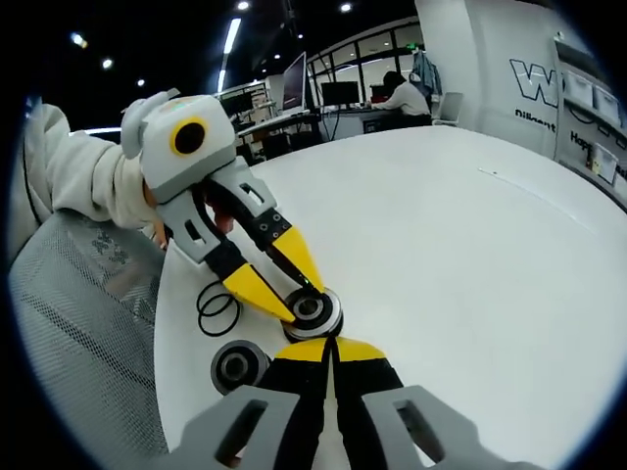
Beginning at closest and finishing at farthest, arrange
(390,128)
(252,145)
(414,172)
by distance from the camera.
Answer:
(414,172) < (390,128) < (252,145)

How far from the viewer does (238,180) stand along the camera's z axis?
0.489ft

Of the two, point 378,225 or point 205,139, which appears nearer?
point 205,139

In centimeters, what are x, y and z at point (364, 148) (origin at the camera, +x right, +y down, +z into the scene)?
(11.1, -24.5, 50.3)

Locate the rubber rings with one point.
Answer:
(217, 308)

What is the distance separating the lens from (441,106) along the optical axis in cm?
163.6

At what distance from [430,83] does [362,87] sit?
2133 mm

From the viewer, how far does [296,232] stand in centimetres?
14.2

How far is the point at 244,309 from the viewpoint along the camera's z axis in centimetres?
15.9

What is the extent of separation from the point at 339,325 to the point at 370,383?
64mm

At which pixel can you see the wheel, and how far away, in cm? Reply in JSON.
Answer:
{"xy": [312, 309], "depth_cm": 12.8}

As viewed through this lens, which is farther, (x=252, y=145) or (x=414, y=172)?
(x=252, y=145)

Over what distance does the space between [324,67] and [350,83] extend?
2216 millimetres

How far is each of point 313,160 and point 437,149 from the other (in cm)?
32.2

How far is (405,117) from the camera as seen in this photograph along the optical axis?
65.01 inches

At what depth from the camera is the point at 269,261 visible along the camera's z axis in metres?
0.202

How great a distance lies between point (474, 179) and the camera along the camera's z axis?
280mm

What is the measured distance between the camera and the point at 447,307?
0.413ft

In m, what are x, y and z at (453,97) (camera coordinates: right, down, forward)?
(1.321, -1.459, 1.415)

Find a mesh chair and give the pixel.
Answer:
(79, 324)
